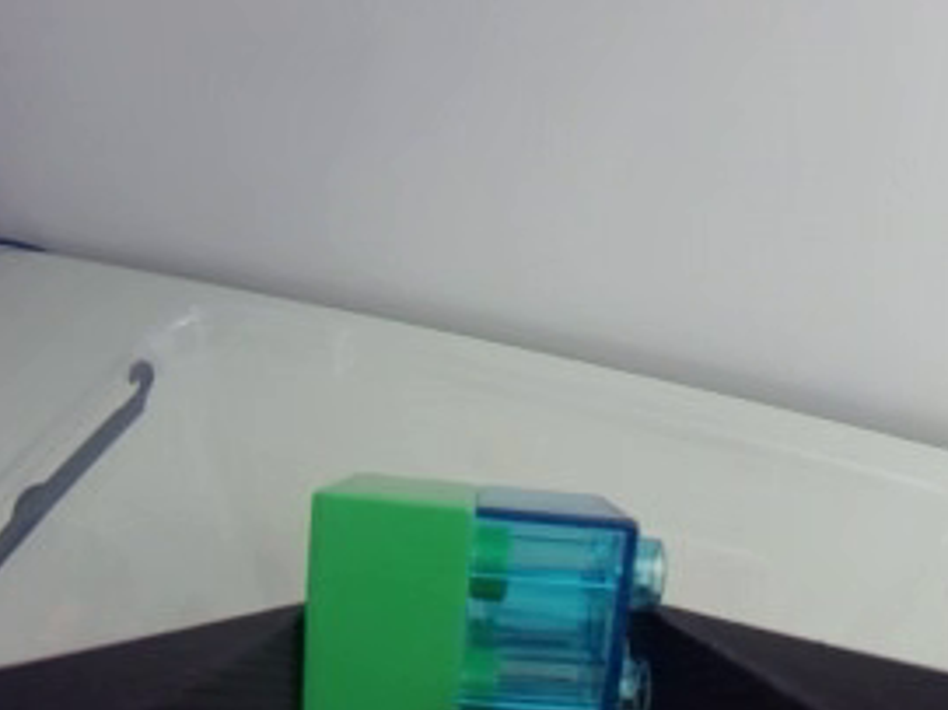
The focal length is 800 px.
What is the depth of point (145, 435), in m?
0.260
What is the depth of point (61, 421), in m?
0.236
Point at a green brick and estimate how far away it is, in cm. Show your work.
Location: (390, 620)
Edges: (311, 607), (464, 619)
Size in pixels = sqrt((464 - 311)^2 + (619 - 607)^2) = 153 px
True size ≈ 2.1 cm
Distance = focal length * true size / size in pixels = 800 * 2.1 / 153 = 11.0 cm
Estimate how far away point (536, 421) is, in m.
0.241
